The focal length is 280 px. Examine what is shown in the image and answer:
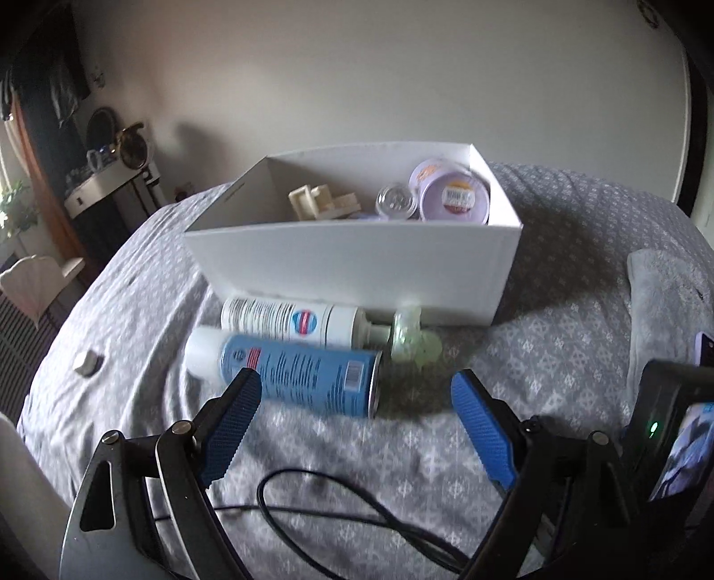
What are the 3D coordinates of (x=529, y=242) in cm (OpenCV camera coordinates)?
(23.9, -7.0, 31.5)

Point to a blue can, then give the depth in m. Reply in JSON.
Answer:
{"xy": [307, 374], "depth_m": 0.181}

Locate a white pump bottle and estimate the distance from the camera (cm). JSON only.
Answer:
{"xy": [295, 320], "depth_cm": 22.6}

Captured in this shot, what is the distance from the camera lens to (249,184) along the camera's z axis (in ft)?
1.039

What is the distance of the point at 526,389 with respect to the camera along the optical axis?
0.187m

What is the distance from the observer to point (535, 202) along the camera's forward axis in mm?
385

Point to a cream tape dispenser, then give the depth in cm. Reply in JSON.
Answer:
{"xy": [319, 203], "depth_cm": 29.5}

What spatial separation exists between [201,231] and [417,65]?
1071mm

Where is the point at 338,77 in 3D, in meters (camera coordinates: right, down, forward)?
(-0.065, -0.870, 0.847)

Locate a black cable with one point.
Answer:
[399,526]

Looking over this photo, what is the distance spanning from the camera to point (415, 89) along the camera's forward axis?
2.766 ft

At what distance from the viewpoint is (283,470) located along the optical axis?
171 millimetres

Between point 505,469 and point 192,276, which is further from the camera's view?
point 192,276

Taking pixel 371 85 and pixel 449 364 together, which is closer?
pixel 449 364

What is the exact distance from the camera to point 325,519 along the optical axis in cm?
14.3

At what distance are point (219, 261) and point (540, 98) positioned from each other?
129.4 cm

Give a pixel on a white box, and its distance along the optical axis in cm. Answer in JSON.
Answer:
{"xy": [357, 258], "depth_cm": 20.3}

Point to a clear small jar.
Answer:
(395, 201)

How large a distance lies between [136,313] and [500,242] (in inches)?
17.98

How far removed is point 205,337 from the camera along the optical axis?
20.9 centimetres

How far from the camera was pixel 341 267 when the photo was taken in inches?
8.35

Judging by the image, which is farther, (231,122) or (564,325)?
(231,122)

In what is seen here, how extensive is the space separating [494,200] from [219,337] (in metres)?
0.272
